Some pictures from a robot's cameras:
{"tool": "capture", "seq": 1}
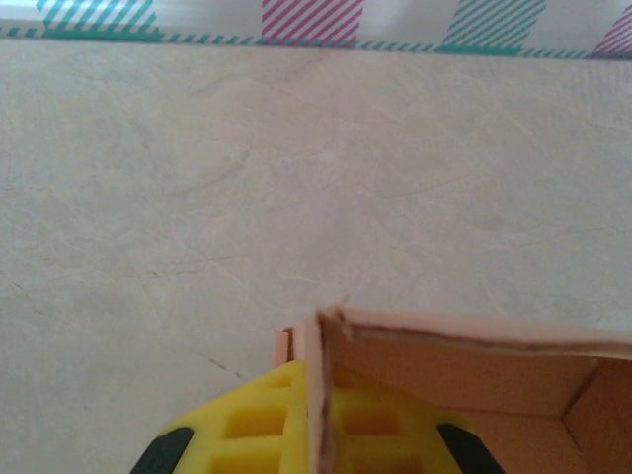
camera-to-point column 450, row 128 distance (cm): 29.9
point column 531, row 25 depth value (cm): 37.2
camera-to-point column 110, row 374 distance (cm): 17.8
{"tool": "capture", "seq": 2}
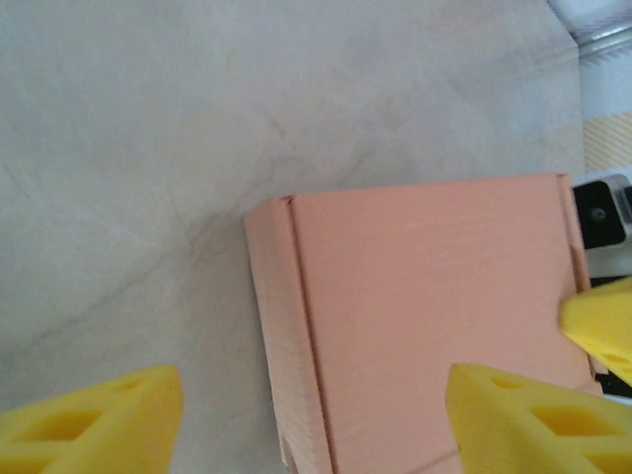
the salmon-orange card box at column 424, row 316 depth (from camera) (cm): 14.3
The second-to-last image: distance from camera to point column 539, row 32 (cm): 38.0
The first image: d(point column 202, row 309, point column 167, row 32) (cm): 25.7
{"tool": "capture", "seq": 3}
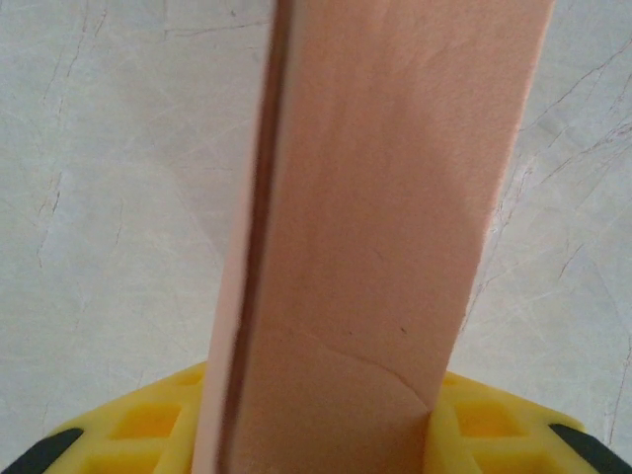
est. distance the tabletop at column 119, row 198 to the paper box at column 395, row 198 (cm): 13.4
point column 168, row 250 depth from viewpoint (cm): 16.0
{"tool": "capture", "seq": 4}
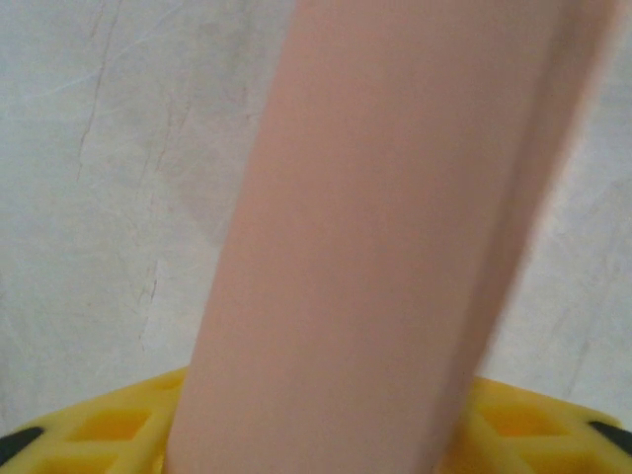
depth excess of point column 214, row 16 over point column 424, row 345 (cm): 8.5
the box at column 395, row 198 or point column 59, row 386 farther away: point column 59, row 386
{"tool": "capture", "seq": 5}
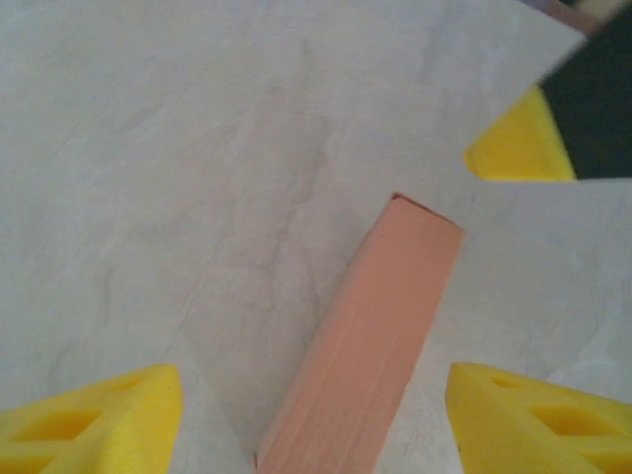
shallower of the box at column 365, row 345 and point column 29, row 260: box at column 365, row 345
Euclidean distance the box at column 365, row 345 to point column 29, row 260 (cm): 23.5
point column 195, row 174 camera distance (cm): 30.7
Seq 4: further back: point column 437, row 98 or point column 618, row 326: point column 618, row 326
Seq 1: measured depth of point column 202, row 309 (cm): 20.0
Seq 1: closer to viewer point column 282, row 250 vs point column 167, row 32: point column 282, row 250
